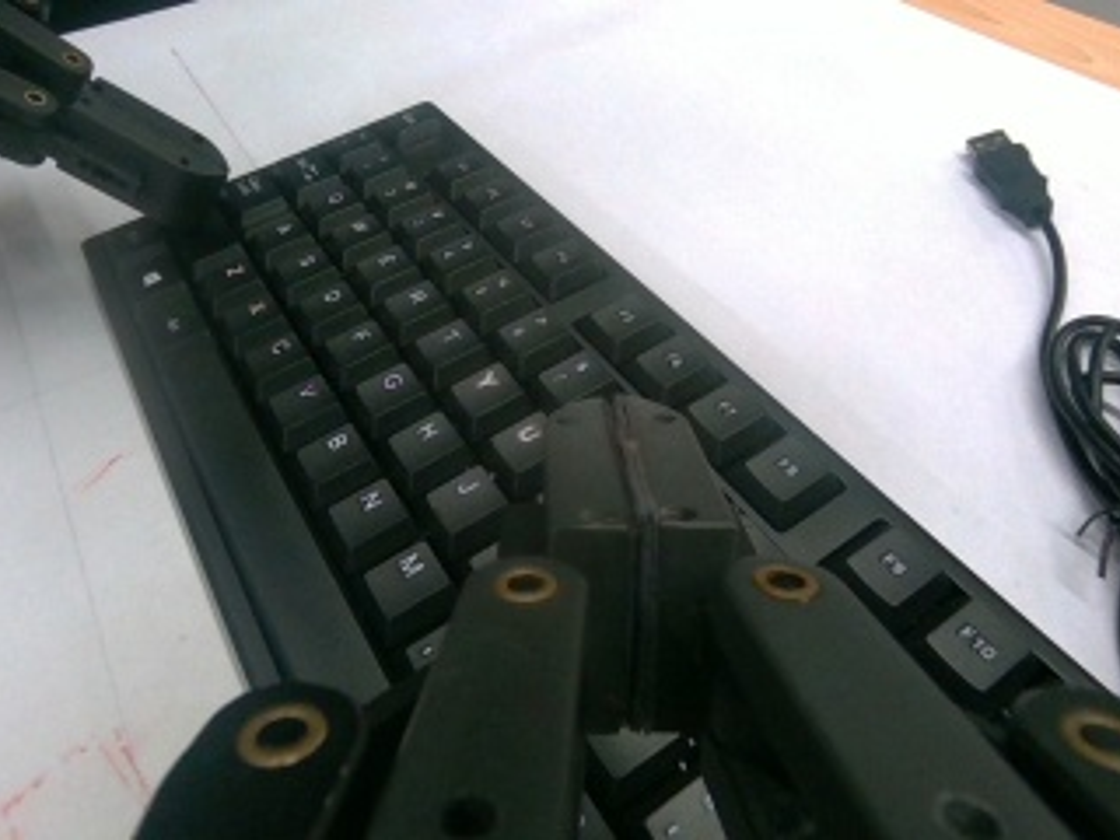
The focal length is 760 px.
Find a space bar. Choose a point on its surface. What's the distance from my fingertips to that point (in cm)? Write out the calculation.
Where the fingertips would meet: pixel (601, 463), depth ≈ 11.2 cm
Space bar: pixel (316, 645), depth ≈ 14.6 cm
Ahead = object depth − fingertip depth = 14.6 − 11.2 = 3.4 cm
Right of the fingertips ≈ -5.2 cm
Down from the fingertips ≈ 3.7 cm
Straight-line distance = √(ahead² + right² + down²) = √(3.4² + (-5.2)² + 3.7²) = 7.2 cm
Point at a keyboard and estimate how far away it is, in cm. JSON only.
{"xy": [358, 330], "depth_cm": 19.7}
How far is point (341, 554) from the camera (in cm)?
16.0
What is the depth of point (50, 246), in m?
0.261
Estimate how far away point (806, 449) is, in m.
0.164
